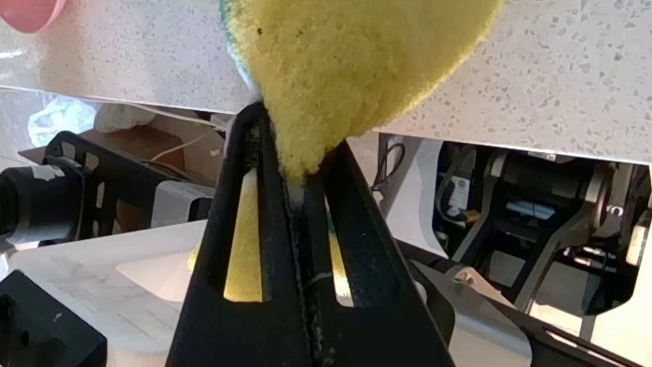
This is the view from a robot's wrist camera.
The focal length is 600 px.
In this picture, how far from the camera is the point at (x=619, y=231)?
It's 108.6 cm away.

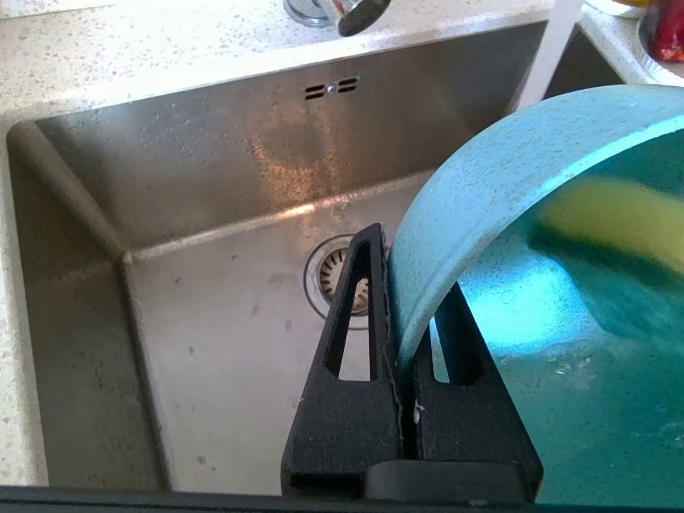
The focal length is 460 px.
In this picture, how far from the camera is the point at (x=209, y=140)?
It's 42.1 cm away.

